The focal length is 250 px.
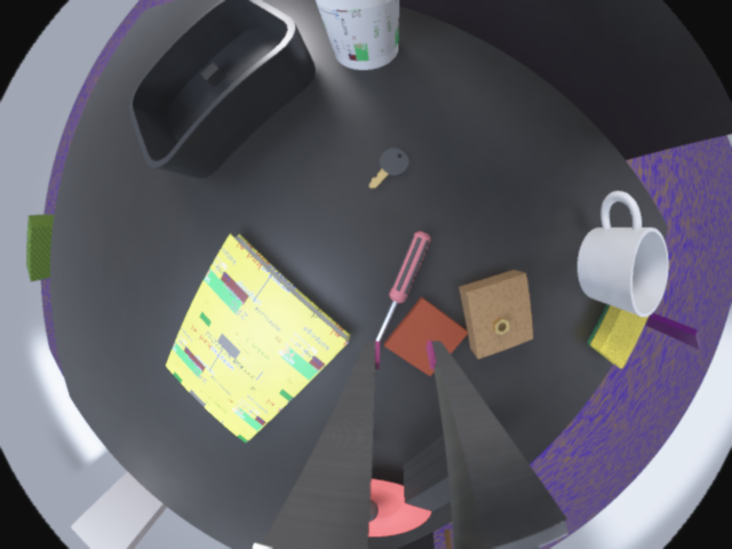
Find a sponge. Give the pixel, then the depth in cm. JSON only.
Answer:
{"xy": [617, 334], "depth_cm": 17.8}

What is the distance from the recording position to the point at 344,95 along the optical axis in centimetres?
20.1

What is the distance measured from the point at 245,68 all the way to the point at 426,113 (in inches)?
8.57

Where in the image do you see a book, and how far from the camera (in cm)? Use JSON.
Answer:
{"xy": [251, 341], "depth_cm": 22.8}

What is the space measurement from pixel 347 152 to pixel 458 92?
0.424ft

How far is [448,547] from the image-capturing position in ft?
3.400

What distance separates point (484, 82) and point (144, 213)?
440mm

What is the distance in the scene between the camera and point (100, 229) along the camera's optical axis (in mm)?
257

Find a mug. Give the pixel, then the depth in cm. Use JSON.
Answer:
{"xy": [617, 259], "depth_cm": 14.3}

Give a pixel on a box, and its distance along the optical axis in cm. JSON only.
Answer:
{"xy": [495, 304], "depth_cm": 19.2}

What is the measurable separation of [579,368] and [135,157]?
0.673m

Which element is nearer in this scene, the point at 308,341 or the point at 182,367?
the point at 308,341

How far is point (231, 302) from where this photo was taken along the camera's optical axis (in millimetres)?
224

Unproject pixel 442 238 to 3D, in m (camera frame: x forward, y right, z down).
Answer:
(0.214, 0.067, -0.032)

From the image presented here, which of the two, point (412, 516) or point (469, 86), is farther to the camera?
point (412, 516)

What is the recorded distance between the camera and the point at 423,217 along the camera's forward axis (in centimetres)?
21.3

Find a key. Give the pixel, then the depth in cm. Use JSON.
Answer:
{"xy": [390, 165], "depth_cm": 20.5}

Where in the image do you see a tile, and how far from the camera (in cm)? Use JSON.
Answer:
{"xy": [421, 331], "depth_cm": 21.9}

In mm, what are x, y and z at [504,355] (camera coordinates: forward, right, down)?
(223, 143, 83)

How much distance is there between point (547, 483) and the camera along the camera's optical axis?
108.9cm

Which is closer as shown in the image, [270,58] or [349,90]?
[270,58]

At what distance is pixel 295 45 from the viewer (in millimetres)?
144

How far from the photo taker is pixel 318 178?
0.709ft
